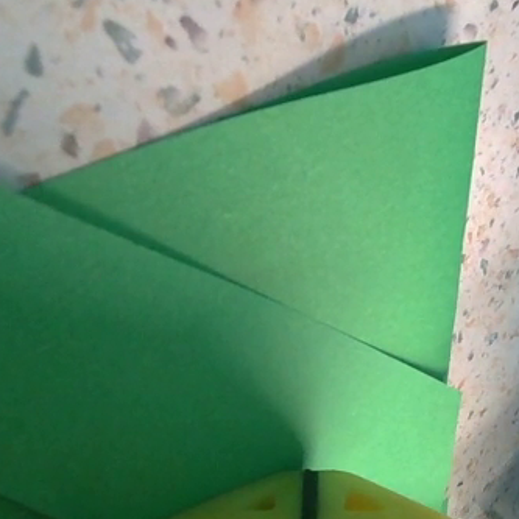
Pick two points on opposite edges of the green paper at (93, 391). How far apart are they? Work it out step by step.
True span ≈ 2.9 cm
Endpoints: (43, 513), (152, 251)
Span in pixels = √((152 - 43)² + (513 - 251)²) = 284 px
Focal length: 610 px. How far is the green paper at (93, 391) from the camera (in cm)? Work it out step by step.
Depth = focal length · true span / span in pixels = 610 · 2.9 / 284 = 6.2 cm
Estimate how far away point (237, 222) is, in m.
0.065
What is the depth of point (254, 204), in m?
0.065
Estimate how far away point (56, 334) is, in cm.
5.5
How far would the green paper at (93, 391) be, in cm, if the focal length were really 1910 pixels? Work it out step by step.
Depth = focal length · true span / span in pixels = 1910 · 2.9 / 284 = 19.5 cm
